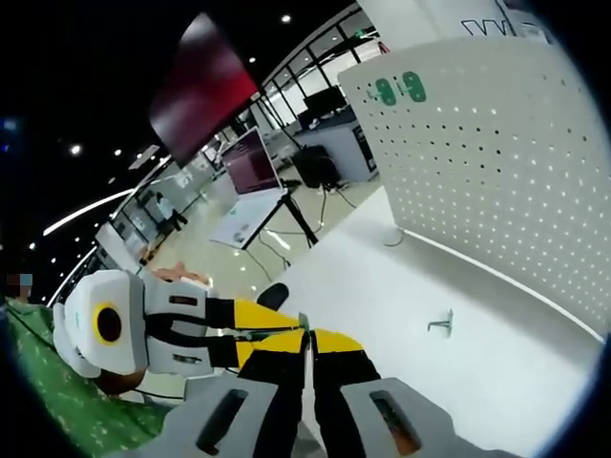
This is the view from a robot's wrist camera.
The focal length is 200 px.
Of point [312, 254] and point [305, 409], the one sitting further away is point [312, 254].
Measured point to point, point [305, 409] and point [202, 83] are 802 millimetres apart.
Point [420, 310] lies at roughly 298 millimetres from the camera.
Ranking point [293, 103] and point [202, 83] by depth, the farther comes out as point [293, 103].
